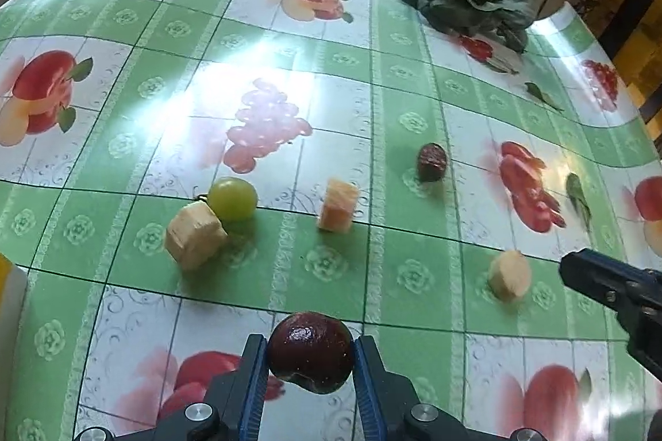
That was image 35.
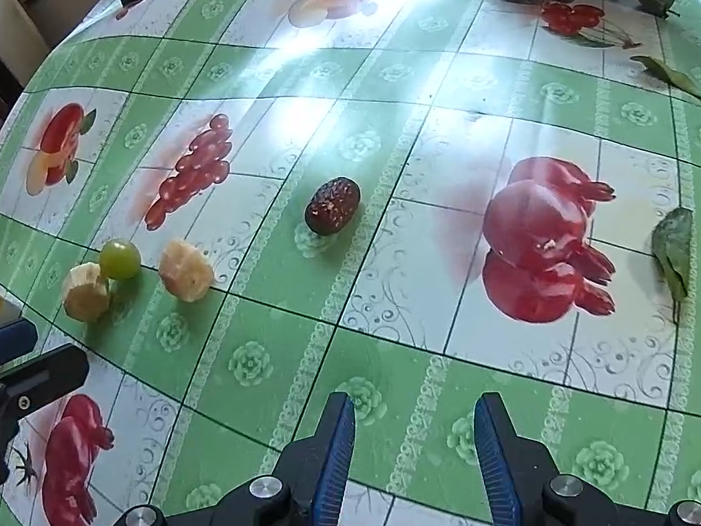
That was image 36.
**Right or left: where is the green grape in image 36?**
Left

